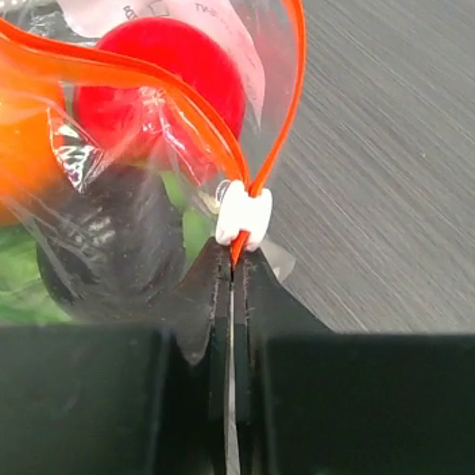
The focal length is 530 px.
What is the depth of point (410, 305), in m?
0.350
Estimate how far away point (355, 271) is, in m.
0.362
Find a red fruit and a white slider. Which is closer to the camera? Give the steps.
Red fruit: at (143, 37), depth: about 23.6 cm
White slider: at (243, 212), depth: about 12.9 cm
Depths: 12.9 < 23.6
Closer to the camera: white slider
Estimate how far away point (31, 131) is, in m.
0.200
